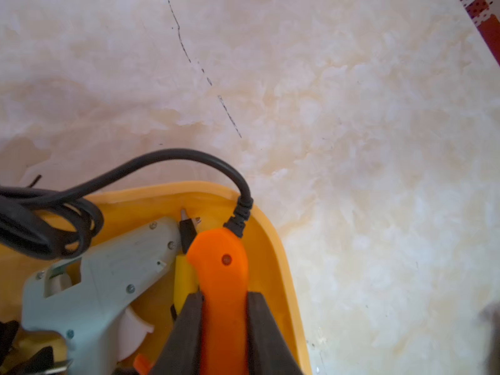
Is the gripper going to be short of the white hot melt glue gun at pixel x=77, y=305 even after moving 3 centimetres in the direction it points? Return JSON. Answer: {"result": false}
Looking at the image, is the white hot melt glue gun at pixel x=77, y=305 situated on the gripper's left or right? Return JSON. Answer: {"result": "left"}
